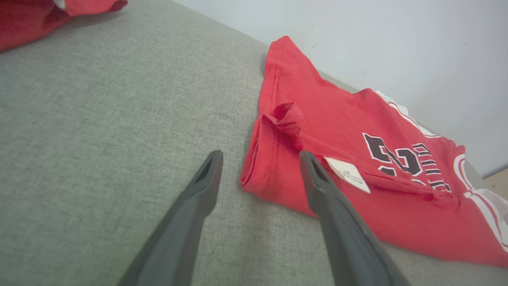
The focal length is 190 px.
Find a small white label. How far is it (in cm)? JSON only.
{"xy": [344, 169], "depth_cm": 15.9}
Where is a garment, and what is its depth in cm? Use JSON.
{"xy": [424, 211], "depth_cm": 18.8}
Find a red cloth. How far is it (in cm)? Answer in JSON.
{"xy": [45, 19], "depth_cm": 12.7}
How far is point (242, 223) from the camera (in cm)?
11.7
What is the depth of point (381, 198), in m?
0.173
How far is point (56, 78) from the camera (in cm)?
11.9
